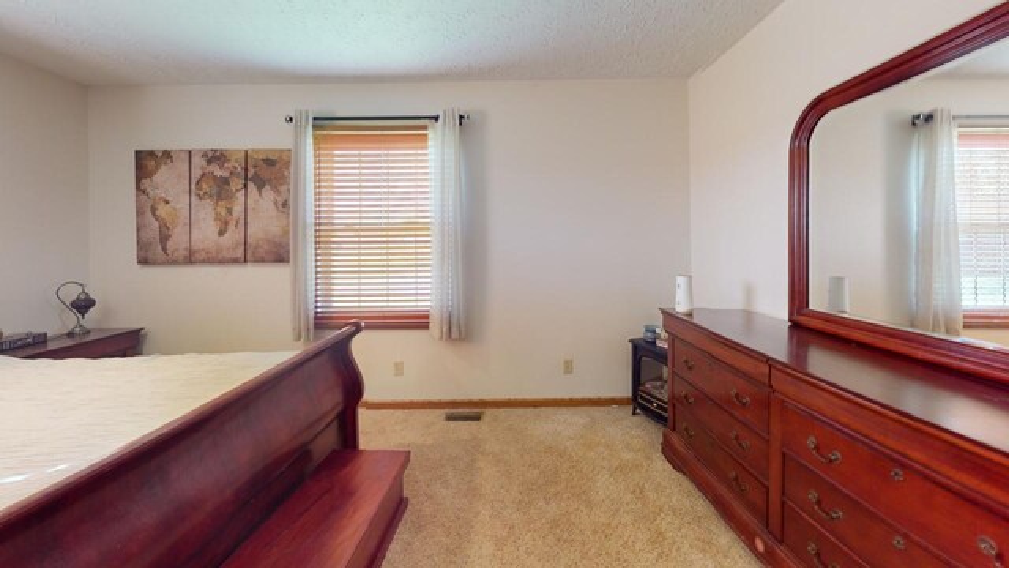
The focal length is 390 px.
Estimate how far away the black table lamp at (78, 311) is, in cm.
272.7
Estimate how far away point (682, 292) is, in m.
2.359
